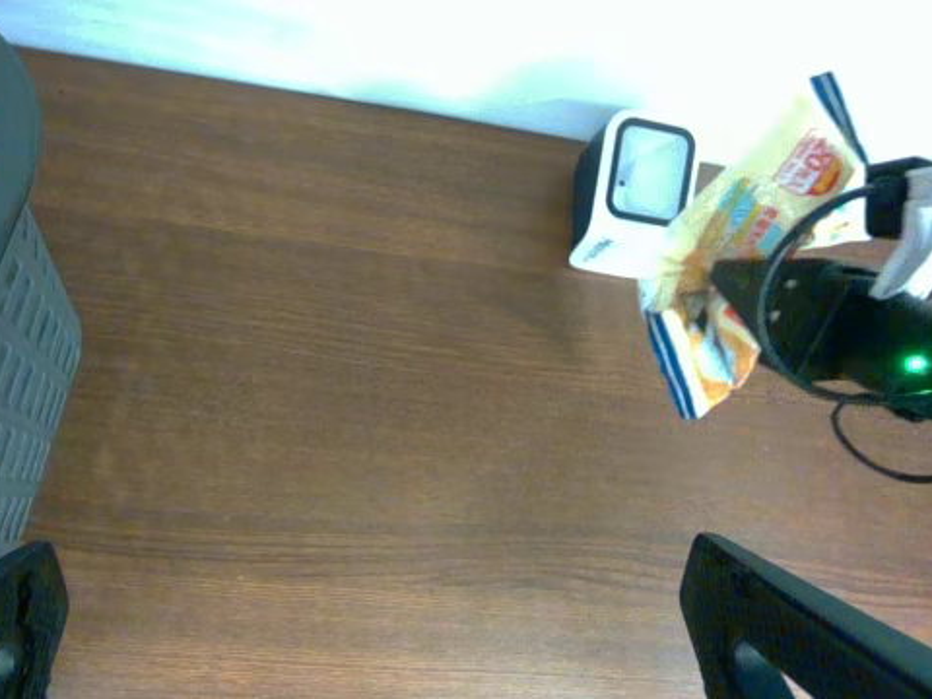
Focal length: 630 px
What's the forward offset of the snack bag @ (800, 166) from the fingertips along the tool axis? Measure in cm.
33.1 cm
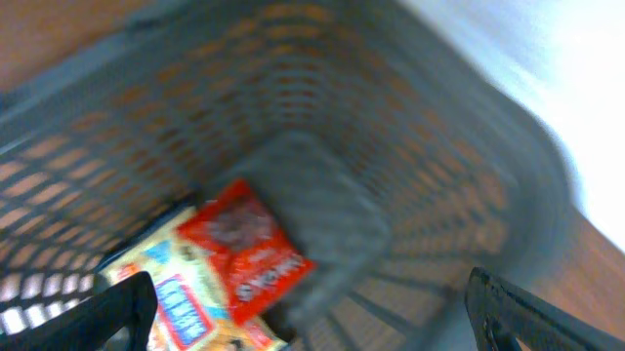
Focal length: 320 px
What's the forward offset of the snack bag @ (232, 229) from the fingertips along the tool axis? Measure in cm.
27.5 cm
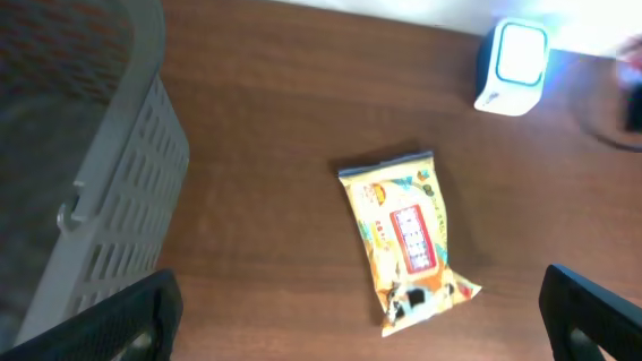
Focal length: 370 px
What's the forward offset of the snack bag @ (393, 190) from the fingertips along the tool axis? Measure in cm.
35.7 cm
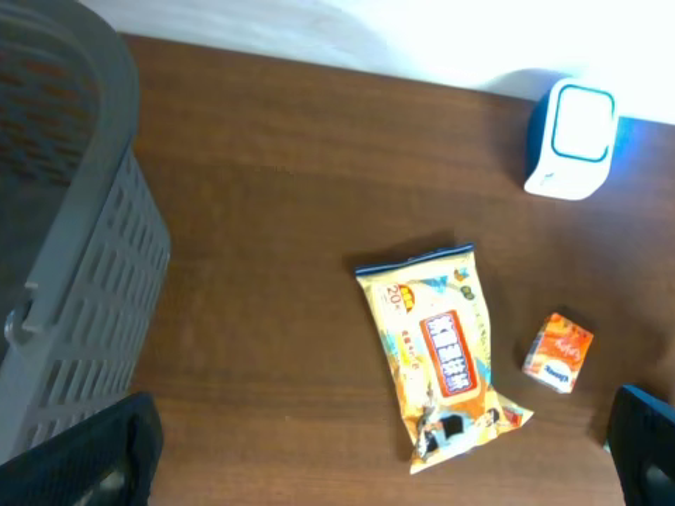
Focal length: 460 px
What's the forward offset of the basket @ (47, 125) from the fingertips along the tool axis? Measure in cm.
30.2 cm
